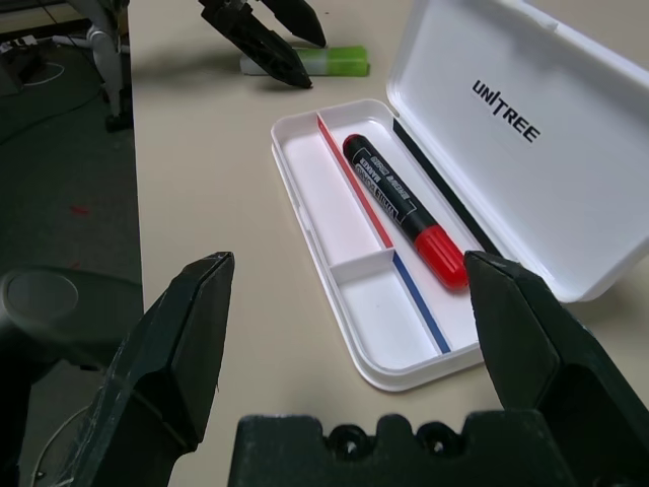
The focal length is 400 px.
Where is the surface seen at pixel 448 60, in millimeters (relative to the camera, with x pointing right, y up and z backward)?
(77, 109, -234)

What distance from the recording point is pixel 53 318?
354 mm

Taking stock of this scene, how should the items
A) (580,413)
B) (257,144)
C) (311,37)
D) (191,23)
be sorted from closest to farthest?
(580,413) → (257,144) → (311,37) → (191,23)

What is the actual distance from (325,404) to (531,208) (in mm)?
130

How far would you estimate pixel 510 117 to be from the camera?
196mm

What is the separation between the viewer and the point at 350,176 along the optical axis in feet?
0.792

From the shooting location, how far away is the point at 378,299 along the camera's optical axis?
0.636ft

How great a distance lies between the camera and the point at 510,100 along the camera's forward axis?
7.71 inches

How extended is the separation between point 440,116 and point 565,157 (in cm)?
8.9

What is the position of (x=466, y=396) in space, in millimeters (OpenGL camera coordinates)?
(62, -64, -166)

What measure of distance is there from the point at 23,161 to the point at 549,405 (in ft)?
6.482

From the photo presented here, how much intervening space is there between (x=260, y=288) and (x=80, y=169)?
1.617 m

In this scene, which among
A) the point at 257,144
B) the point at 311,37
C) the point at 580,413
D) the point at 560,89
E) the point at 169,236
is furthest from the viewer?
the point at 311,37

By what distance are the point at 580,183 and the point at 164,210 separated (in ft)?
0.717

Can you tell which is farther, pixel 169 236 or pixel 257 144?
pixel 257 144

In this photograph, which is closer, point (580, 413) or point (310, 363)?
point (580, 413)

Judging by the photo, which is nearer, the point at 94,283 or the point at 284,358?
the point at 284,358

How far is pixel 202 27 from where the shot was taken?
413 mm

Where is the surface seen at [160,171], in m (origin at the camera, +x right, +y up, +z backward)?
(-0.106, 0.049, -0.268)

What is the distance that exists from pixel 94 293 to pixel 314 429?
0.403m

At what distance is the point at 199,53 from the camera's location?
1.237 ft

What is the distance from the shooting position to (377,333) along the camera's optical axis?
18.3 centimetres

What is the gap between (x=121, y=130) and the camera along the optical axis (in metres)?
1.669
